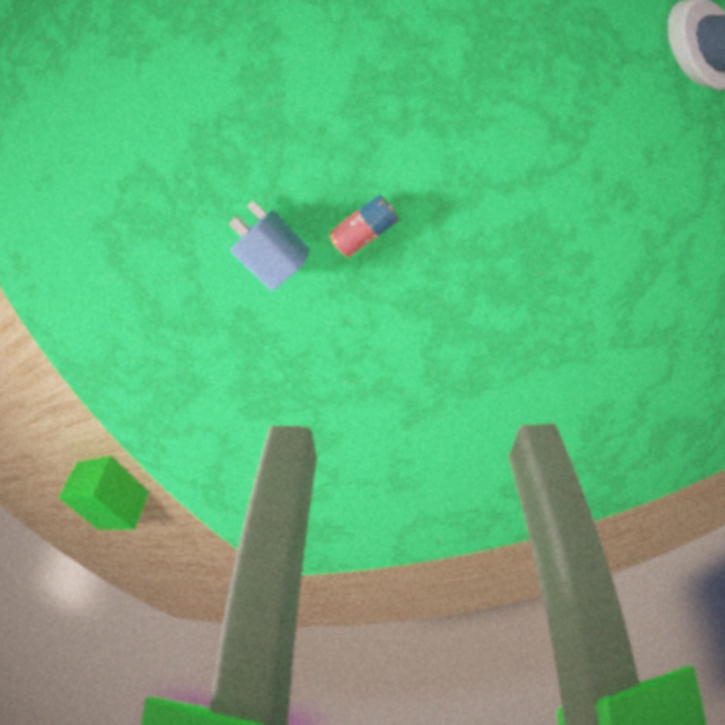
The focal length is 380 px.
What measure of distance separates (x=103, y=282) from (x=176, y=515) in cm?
229.4

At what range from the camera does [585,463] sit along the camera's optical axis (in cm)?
49.5

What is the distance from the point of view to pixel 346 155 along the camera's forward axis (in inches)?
10.16

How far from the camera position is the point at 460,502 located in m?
0.55

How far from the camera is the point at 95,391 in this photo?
0.41 m

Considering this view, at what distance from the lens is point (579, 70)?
0.649 ft

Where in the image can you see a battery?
[364, 225]

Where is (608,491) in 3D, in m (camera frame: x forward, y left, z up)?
(0.553, -0.444, -0.232)

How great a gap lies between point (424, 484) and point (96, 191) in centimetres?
53.3

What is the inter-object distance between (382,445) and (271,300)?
22.8 centimetres

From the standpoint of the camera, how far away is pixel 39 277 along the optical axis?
309mm

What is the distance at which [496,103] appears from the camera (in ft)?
0.74

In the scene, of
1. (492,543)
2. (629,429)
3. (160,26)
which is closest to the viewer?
(160,26)

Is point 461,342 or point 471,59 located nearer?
point 471,59

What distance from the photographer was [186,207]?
0.919 ft

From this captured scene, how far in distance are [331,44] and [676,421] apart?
652 mm

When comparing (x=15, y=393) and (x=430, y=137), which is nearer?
(x=430, y=137)

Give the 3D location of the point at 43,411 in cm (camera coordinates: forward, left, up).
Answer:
(155.5, 177.3, -24.6)

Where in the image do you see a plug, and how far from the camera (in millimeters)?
(269, 246), 264 millimeters
